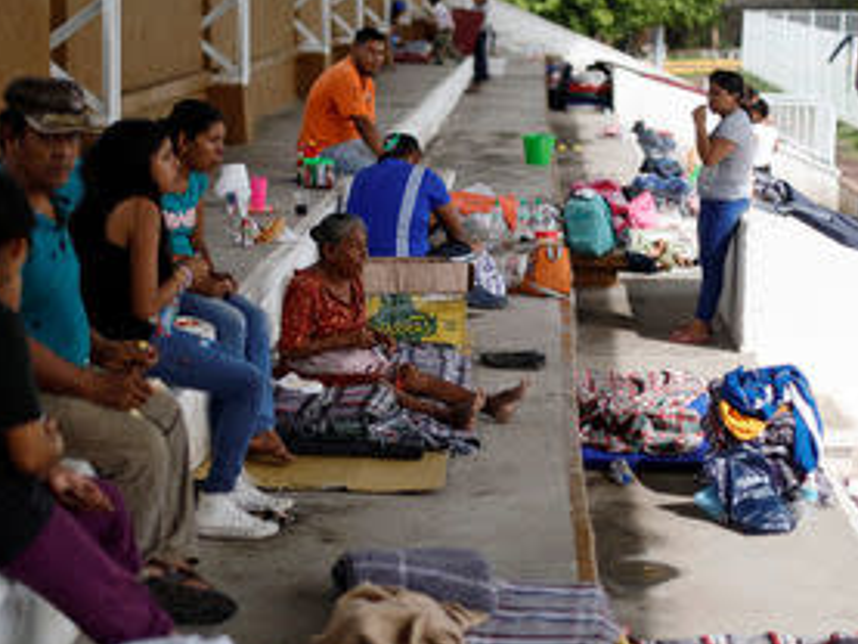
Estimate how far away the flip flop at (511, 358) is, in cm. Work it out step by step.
Endpoints: (477, 360), (546, 360)
Real size ≈ 31.8 cm
Apparent size = 546 − 477 = 69 px
Focal length ≈ 1760 px
Distance from the camera = focal length × real size / apparent size = 1760 × 31.8 / 69 = 811.1 cm
